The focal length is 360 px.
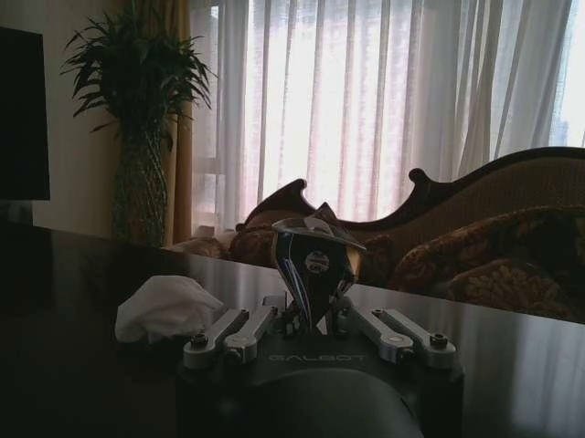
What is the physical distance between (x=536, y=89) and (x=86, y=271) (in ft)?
7.21

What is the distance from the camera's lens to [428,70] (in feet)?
6.59

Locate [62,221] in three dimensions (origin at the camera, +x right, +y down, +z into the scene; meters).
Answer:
(-1.572, -0.003, 2.461)

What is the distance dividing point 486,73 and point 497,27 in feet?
0.76

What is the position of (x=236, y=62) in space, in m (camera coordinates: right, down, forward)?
(-0.369, -1.123, 2.500)

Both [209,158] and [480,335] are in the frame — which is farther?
[209,158]

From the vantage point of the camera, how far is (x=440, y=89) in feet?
6.54

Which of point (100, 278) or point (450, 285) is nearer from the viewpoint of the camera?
point (100, 278)

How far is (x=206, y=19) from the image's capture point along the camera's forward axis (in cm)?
257.6

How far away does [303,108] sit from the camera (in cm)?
233.0

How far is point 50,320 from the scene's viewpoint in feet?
0.96

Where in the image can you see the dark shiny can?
(316, 271)

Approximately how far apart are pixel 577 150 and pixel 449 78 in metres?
0.88

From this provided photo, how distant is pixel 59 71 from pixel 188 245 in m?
1.70

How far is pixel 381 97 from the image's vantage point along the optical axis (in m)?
2.12

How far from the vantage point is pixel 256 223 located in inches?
70.03

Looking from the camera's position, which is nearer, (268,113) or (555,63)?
(555,63)

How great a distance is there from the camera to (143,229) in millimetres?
2074
